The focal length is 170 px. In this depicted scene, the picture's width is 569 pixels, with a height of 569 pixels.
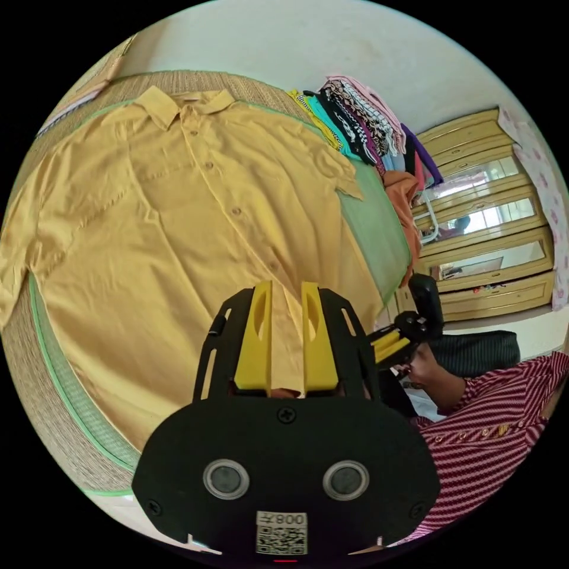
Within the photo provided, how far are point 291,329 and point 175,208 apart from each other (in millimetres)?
251

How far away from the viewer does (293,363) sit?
0.835 feet

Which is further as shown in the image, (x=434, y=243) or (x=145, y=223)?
(x=434, y=243)

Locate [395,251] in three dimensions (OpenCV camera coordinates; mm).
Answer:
(469, -170, 627)

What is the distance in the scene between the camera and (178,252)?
0.609 ft

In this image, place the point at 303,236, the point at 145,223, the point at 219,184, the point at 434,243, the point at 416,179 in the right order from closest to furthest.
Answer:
the point at 145,223
the point at 219,184
the point at 303,236
the point at 416,179
the point at 434,243

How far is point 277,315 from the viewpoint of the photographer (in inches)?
9.95

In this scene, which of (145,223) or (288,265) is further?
(288,265)

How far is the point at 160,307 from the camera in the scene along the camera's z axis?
16.4 centimetres

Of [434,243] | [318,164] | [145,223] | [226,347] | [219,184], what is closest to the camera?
[226,347]

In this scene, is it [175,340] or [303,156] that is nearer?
[175,340]

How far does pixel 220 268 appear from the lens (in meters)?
0.216

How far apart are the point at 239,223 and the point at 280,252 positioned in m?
0.082

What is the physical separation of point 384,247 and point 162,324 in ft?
2.244

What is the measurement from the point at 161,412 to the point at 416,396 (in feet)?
3.513

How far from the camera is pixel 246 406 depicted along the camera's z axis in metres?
0.049

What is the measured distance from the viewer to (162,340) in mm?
159

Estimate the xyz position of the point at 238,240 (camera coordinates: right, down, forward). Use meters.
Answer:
(-0.074, -0.074, 0.237)

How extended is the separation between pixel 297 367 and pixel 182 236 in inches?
10.21

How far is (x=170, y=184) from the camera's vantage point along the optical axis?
180 millimetres

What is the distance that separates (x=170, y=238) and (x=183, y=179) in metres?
0.104

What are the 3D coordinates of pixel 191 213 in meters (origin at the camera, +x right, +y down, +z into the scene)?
(-0.136, -0.110, 0.199)

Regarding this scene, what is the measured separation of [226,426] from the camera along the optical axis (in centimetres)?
4.2
